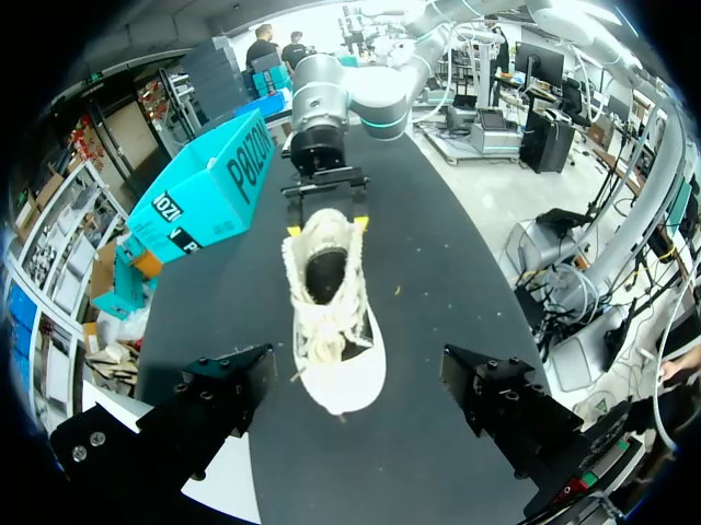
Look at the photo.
Taking 70 cm as the threshold, is point x=406, y=280 beyond it from the camera? (Y/N)
N

So how far away from us is point x=354, y=385 in this picture, in cm? No need to be exact.
About 20 cm

What distance separates point x=399, y=253 from the camera, in cm? No need to be exact.
About 33 cm

Looking at this photo, what's the depth of point x=450, y=261, in cm? No need to be exact.
About 30 cm

What's the z-distance of point x=239, y=299 from the camera, in cm? No need to be exact.
About 33 cm

At what distance from the camera does point x=227, y=132 appear, in cm? No need to be exact.
About 56 cm

Give me the range from the camera to point x=390, y=119. Measure in cm. No need to be exact.
About 37 cm

